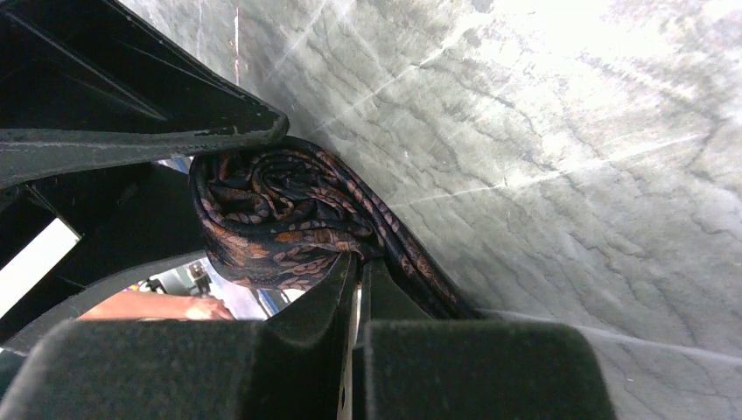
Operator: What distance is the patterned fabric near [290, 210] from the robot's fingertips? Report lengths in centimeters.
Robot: 3.4 cm
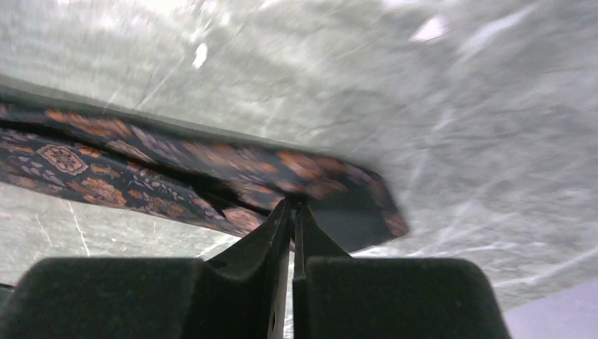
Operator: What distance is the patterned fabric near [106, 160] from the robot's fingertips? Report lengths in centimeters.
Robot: 8.5 cm
